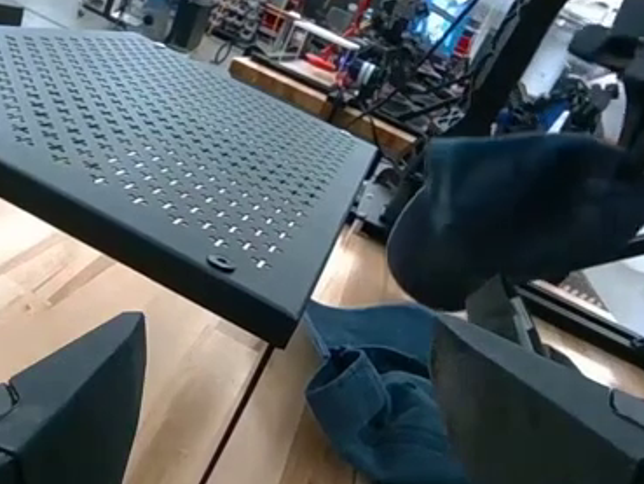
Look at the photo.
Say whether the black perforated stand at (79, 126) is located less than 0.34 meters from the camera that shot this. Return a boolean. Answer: true
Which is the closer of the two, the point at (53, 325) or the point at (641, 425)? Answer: The point at (641, 425) is nearer.
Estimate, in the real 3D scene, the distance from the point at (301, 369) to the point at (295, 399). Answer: Best guess: 0.037 meters.
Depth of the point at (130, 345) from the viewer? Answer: The camera is 0.089 meters from the point at (130, 345).
